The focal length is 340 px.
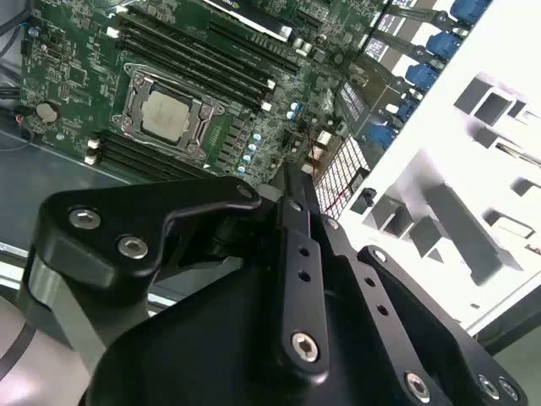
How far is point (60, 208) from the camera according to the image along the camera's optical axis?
0.07 metres

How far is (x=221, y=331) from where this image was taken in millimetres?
69

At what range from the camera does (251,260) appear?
0.11m

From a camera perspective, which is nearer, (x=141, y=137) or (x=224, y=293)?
(x=224, y=293)

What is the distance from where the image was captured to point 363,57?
28.7cm

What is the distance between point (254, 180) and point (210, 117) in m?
0.09

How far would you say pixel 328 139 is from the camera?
0.33 m

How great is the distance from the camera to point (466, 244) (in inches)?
12.54

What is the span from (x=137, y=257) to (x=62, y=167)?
1.118 ft

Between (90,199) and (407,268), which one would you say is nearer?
(90,199)

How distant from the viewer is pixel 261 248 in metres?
0.11

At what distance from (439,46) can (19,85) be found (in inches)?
15.20

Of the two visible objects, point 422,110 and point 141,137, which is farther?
point 141,137

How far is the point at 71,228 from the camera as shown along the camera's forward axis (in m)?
0.07

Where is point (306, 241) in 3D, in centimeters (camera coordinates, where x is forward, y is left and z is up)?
(10.2, -1.1, -1.2)

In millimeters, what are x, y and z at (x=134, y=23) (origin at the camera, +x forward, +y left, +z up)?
(291, 118, 156)

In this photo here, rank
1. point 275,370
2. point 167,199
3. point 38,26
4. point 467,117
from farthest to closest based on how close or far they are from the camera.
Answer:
point 467,117 → point 38,26 → point 167,199 → point 275,370

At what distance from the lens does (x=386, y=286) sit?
0.366 ft

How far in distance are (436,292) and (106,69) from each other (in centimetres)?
51.0

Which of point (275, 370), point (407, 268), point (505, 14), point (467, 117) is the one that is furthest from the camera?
point (407, 268)

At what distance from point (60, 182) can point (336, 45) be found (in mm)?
298

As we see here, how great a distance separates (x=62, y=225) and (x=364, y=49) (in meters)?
0.29

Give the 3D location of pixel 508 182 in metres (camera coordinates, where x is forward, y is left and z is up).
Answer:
(0.380, -0.275, 0.021)
